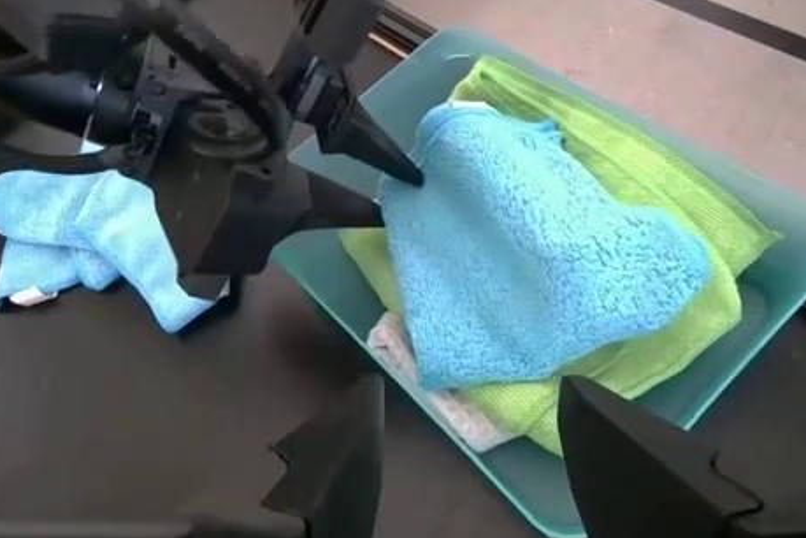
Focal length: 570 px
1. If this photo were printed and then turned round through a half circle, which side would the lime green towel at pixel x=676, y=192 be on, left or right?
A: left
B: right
A
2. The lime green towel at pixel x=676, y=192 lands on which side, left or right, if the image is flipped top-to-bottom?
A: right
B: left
A
